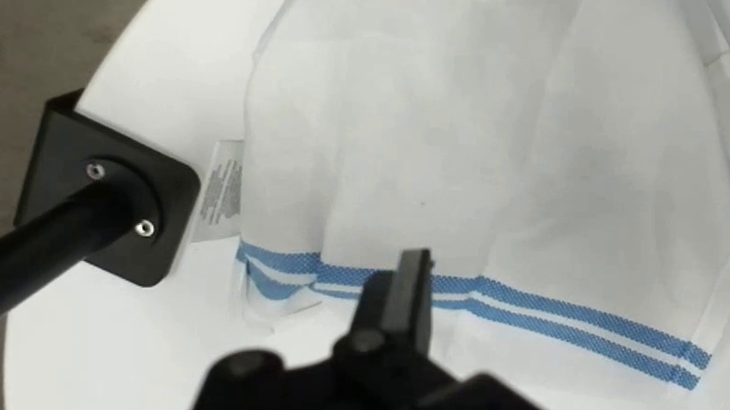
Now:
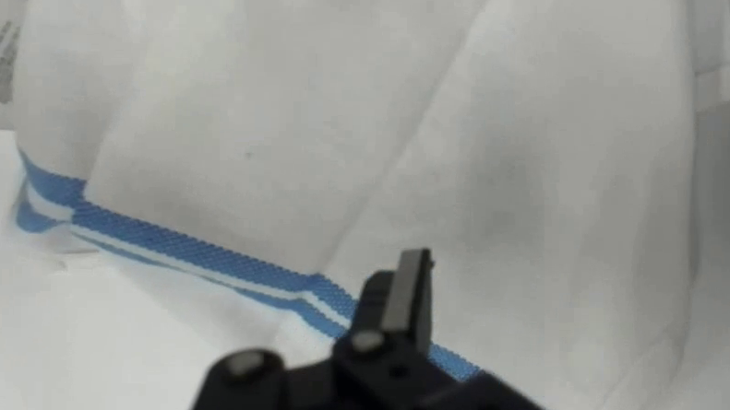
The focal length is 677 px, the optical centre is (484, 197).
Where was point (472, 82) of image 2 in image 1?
[559, 113]
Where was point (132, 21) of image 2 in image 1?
[321, 136]
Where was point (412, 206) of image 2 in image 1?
[536, 209]
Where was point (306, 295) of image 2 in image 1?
[473, 294]
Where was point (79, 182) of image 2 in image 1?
[312, 254]
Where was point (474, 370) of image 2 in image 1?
[606, 313]
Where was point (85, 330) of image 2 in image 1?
hidden
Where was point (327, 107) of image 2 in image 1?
[467, 157]
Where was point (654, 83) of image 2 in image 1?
[679, 80]
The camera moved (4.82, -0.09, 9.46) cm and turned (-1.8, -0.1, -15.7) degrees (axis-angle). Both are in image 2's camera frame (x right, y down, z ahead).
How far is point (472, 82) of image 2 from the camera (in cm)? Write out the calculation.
Match in image 1: (559, 113)
Lens distortion: small
With the camera's turn undone = (559, 113) rotated by (1.8, 0.1, 15.7) degrees = (583, 115)
Disparity in x = 583 - 472 = 111 px
Pixels from centre = 583 - 484 = 99 px
Depth = (focal length · move right - pixels from centre · move ahead) / disparity = (677 · 4.82 - 99 · 9.46) / 111 = (3263.14 - 936.54) / 111 = 2326.6 / 111 = 21.0 cm
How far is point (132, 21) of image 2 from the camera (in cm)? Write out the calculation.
Match in image 1: (321, 136)
Lens distortion: small
With the camera's turn undone = (321, 136) rotated by (1.8, 0.1, 15.7) degrees = (347, 73)
Disparity in x = 347 - 132 = 215 px
Pixels from centre = 347 - 484 = -137 px
Depth = (focal length · move right - pixels from centre · move ahead) / disparity = (677 · 4.82 - (-137) · 9.46) / 215 = (3263.14 - (-1296.02)) / 215 = 4559.16 / 215 = 21.2 cm
